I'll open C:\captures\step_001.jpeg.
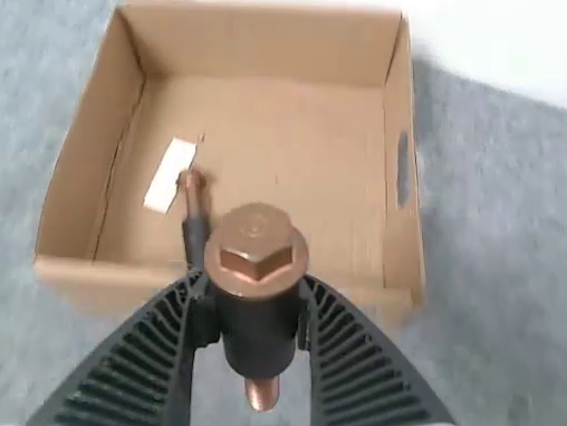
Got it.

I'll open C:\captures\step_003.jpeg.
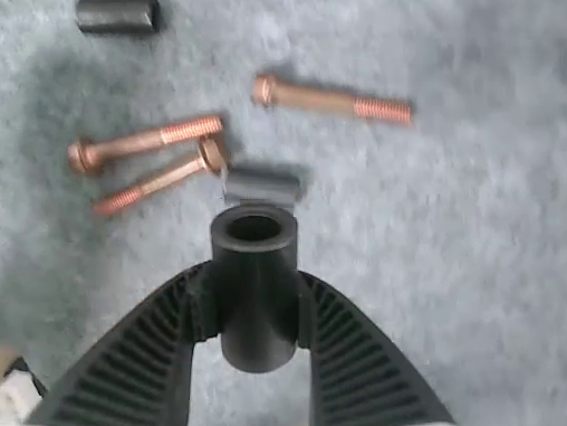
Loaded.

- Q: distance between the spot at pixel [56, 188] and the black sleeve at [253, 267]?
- Approximately 187 millimetres.
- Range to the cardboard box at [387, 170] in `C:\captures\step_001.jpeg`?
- About 342 millimetres.
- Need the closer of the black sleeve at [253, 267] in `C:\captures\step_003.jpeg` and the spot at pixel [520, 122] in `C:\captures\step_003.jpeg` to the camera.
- The black sleeve at [253, 267] in `C:\captures\step_003.jpeg` is nearer the lens.
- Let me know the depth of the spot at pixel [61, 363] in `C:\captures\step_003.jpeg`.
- 282 millimetres or so.
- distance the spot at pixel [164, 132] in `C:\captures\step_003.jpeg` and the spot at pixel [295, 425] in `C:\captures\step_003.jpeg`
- It comes to 173 millimetres.
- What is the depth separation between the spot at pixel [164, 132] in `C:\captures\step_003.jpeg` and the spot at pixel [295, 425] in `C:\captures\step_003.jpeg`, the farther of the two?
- Estimated 44 millimetres.
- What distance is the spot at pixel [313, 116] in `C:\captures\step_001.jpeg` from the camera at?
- 365 millimetres or so.
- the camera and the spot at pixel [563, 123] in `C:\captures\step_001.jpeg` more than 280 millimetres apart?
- yes
